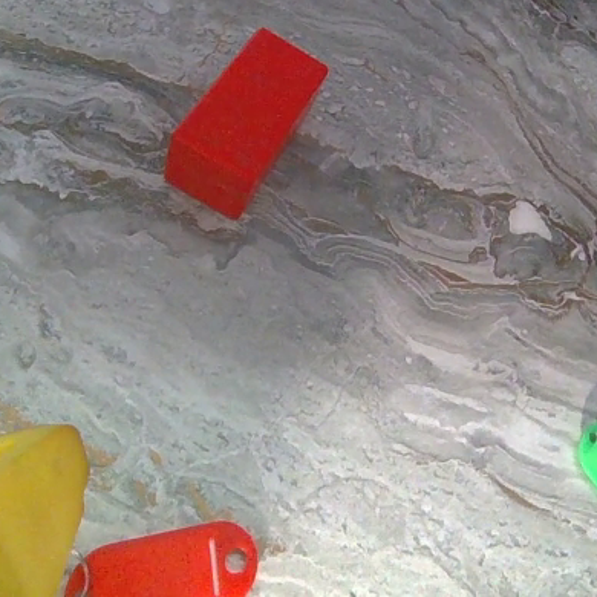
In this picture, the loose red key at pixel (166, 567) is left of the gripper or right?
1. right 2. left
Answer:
2
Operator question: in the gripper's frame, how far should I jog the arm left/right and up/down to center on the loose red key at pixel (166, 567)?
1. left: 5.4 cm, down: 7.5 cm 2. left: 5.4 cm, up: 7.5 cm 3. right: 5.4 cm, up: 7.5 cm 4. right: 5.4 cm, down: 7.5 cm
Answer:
1
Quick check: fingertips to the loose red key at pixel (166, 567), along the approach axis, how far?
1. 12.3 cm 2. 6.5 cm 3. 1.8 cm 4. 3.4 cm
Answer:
4
